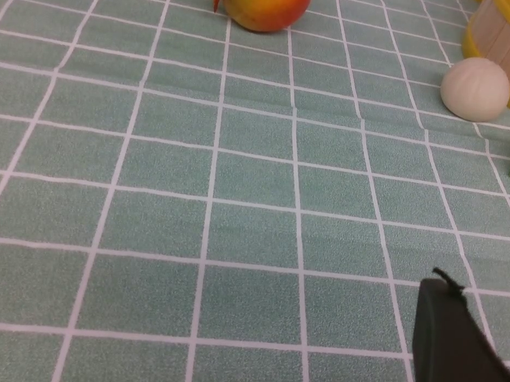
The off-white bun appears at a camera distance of 36.1 cm.
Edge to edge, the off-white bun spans 4.9 cm.
